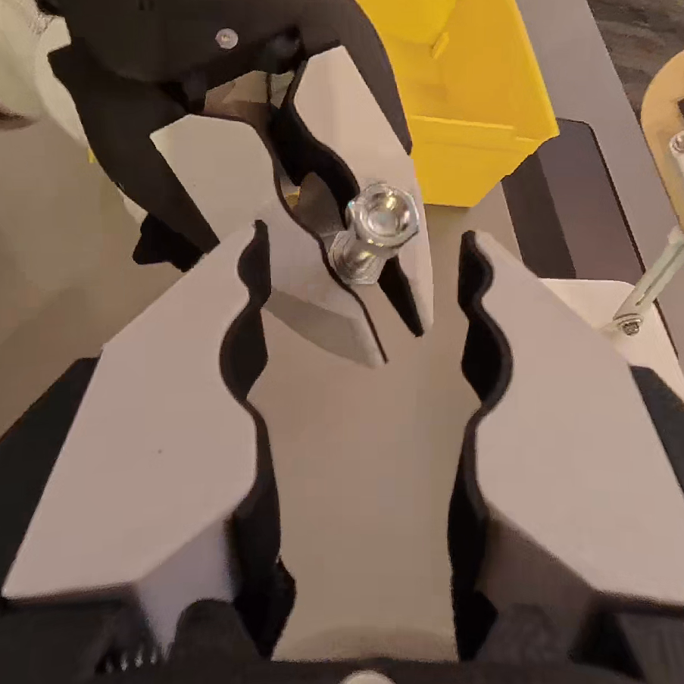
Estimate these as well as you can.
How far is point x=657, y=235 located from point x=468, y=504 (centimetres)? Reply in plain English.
As the crow flies, point x=657, y=235 to point x=468, y=504 is 54.5 centimeters.
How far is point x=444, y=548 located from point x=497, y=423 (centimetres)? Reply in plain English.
As the crow flies, point x=444, y=548 to point x=497, y=423 is 30.7 centimeters.
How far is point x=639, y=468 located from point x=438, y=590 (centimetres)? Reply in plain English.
As the crow flies, point x=639, y=468 to point x=438, y=590 is 30.6 centimeters.
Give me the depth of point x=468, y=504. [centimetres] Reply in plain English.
The camera is separated from point x=468, y=504 by 7.5 centimeters.
